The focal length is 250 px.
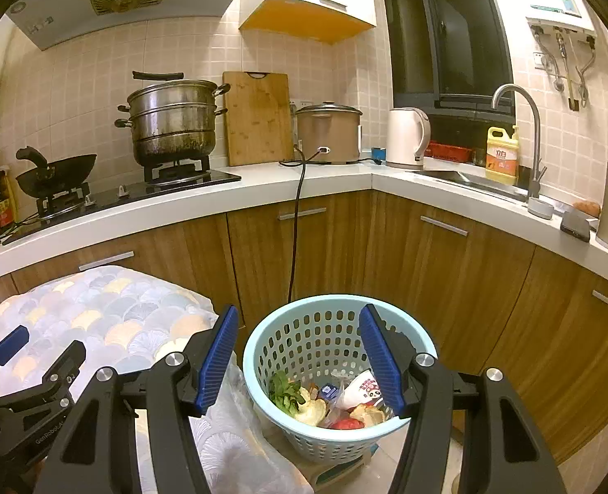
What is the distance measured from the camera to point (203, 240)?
541mm

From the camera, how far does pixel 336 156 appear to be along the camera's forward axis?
91.2 centimetres

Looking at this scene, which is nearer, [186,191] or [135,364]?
[135,364]

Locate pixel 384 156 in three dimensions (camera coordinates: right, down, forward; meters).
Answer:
(0.360, -0.407, 1.044)

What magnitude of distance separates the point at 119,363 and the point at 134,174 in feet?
2.966

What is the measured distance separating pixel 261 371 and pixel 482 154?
46.08 inches

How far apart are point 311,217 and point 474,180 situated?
0.679 metres

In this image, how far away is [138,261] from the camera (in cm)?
46.7

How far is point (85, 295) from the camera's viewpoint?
0.311m

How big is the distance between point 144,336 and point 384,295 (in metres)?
0.736

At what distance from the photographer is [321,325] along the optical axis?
1.463ft

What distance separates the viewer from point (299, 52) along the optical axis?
1.003 meters

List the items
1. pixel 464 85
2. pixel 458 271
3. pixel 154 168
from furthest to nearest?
pixel 464 85, pixel 154 168, pixel 458 271

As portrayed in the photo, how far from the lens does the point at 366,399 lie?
0.385 m

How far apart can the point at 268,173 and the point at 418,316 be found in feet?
2.055

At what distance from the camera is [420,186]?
593mm

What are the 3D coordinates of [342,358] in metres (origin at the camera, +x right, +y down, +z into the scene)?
(0.078, 0.225, 0.471)

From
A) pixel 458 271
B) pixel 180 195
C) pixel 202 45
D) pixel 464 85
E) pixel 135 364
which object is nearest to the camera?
pixel 135 364

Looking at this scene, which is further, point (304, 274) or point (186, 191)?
point (304, 274)

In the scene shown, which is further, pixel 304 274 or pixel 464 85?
pixel 464 85

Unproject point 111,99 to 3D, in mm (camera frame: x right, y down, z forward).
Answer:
(-767, -593, 660)

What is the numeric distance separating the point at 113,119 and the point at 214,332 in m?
1.096

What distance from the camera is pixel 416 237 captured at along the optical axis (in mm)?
657
